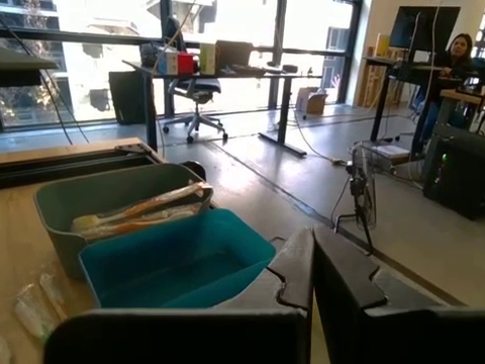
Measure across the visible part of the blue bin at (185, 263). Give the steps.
Actual span ≈ 20.5 cm
Edge pixels: (92, 291), (268, 242)
Span in the image = √((268 - 92)² + (291 - 242)²) = 183 px
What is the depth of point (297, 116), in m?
4.551
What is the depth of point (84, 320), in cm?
3.4
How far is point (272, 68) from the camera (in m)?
2.791
